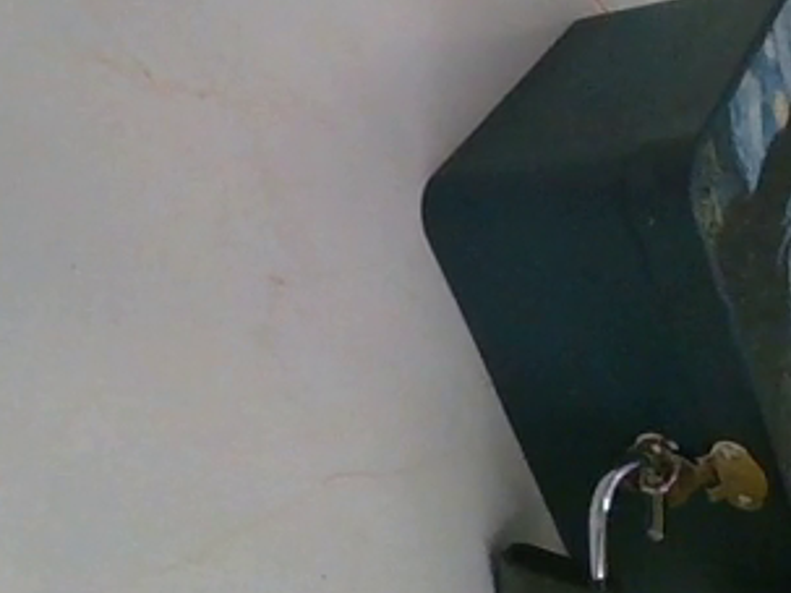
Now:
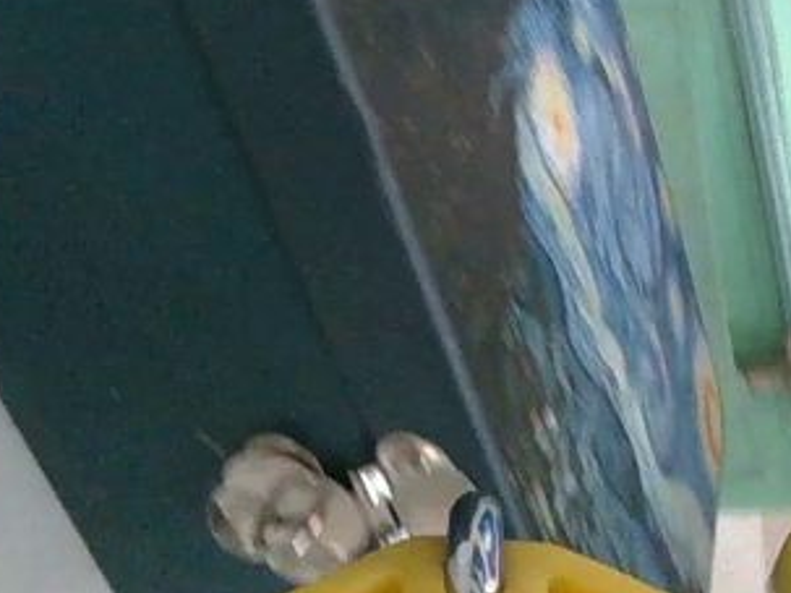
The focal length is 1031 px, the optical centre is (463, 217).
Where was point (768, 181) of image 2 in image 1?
out of view
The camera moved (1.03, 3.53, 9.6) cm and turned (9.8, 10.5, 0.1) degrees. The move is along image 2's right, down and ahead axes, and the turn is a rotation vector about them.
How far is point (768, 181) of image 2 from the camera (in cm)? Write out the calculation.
Same point in image 1: out of view, so can't triangulate
Depth by eye ≈ 37.8 cm
